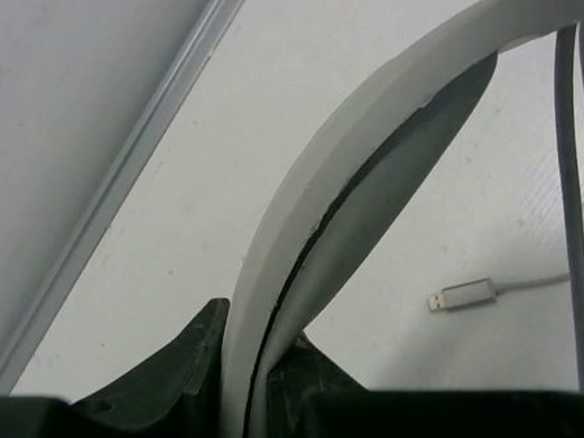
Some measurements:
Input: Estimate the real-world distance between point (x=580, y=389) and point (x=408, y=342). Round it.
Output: ~12 centimetres.
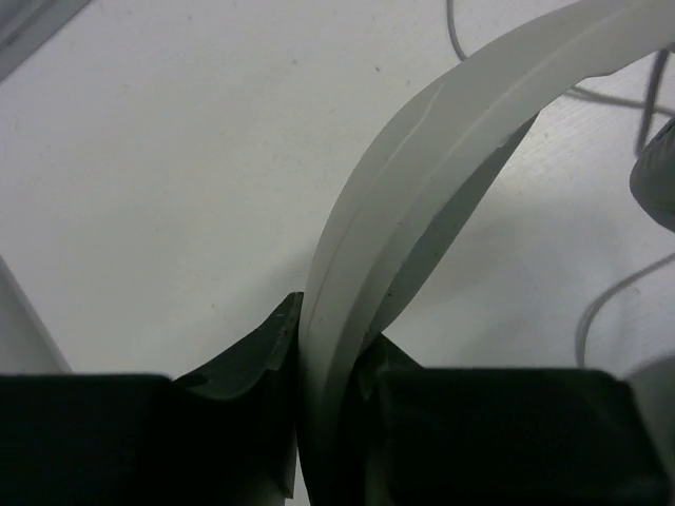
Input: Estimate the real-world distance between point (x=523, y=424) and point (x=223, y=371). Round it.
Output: ~6 centimetres.
